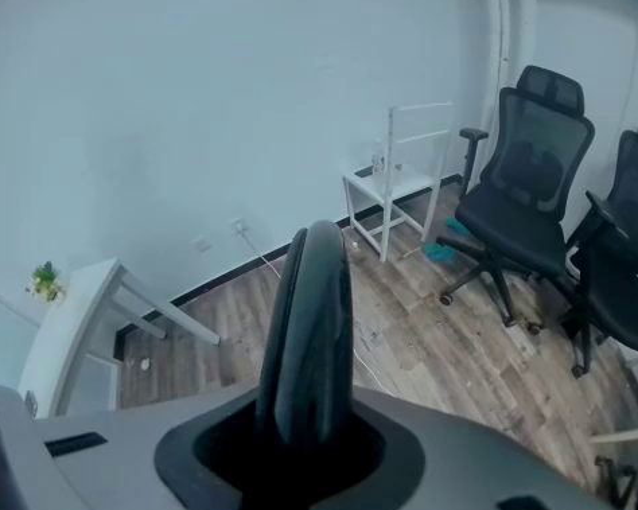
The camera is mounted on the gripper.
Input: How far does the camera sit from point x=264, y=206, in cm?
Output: 115.8
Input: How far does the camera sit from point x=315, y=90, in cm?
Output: 87.0
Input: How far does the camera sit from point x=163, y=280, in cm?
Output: 111.5
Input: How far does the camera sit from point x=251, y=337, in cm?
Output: 106.9
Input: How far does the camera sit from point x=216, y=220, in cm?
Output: 106.9
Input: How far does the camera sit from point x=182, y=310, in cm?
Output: 126.5
